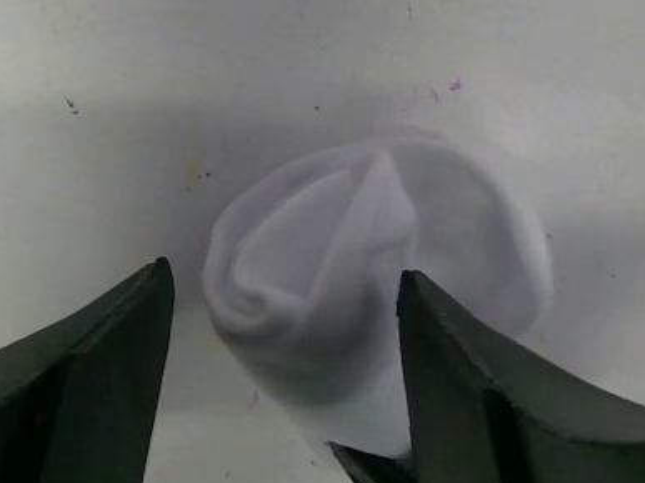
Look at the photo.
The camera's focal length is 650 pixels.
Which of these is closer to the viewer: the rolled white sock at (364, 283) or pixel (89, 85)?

pixel (89, 85)

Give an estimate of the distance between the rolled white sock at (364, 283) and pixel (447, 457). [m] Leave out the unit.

0.072

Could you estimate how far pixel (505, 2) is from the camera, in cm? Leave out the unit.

17.1

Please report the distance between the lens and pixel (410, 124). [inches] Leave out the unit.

7.0

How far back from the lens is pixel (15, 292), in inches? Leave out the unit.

6.2

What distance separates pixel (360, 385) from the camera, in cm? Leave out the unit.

17.3

